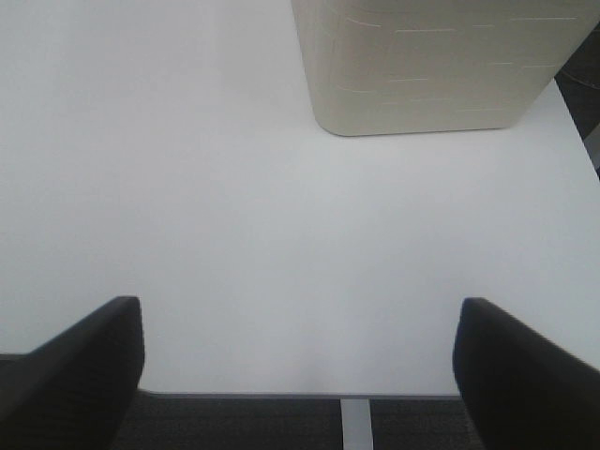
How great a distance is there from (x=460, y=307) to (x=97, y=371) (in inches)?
12.40

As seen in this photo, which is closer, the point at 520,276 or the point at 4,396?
the point at 4,396

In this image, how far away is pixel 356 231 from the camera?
39.3cm

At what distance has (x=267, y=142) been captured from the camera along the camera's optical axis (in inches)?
17.34

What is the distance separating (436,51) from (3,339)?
37.7 centimetres

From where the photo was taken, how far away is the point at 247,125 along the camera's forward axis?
0.451 metres

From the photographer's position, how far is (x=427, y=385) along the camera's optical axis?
32.8 centimetres

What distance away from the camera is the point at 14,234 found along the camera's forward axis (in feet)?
1.238

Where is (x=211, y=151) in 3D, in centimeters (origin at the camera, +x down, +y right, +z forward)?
(-5.3, -8.2, 43.2)

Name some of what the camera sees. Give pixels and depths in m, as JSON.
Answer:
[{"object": "beige bin", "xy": [431, 66], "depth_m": 0.369}]

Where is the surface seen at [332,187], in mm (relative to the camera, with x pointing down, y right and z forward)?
(-19, 29, 417)

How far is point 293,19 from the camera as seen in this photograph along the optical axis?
53.7 cm

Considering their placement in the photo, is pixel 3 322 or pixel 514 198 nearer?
pixel 3 322

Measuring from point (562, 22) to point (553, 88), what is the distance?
0.576 ft

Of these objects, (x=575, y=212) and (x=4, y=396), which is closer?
(x=4, y=396)

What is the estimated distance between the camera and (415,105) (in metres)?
0.410

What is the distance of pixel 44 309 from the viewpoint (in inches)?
13.64

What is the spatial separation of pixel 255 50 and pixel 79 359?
1.527ft
